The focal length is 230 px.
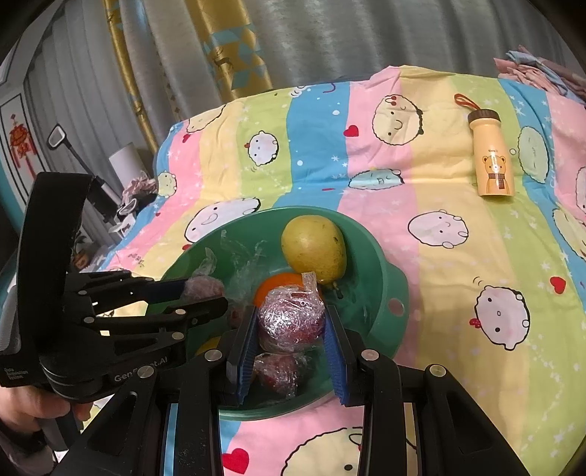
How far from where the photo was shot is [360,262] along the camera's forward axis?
185 mm

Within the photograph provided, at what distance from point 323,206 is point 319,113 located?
0.188 metres

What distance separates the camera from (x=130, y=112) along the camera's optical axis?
0.901 m

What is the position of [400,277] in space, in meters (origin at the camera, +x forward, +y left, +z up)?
(0.140, -0.071, -0.026)

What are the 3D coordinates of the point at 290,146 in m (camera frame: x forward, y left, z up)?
(0.438, 0.005, 0.183)

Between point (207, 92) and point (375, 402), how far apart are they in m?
1.105

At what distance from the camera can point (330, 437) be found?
0.118 metres

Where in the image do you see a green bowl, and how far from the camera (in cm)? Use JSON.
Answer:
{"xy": [381, 266], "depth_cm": 14.3}

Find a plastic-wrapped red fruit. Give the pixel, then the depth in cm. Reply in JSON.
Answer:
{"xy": [290, 318], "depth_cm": 10.0}

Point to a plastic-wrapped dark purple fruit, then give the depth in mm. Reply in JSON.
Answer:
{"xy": [202, 286], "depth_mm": 172}

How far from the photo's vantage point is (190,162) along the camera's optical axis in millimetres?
540

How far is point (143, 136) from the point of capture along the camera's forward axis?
978 mm

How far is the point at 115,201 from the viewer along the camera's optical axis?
109.5 cm

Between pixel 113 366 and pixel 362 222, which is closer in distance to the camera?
pixel 113 366

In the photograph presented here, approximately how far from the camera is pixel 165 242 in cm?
42.7

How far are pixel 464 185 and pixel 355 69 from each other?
589 millimetres

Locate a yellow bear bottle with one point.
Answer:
(492, 157)

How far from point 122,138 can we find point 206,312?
4.616 ft

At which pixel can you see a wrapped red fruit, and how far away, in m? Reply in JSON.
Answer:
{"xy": [278, 375], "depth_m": 0.149}

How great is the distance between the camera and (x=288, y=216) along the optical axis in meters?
0.235

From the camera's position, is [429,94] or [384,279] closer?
[384,279]

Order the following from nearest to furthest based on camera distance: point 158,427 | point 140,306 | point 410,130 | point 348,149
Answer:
point 158,427 < point 140,306 < point 410,130 < point 348,149

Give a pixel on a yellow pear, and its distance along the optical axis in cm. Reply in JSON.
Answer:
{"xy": [314, 248], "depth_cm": 18.4}
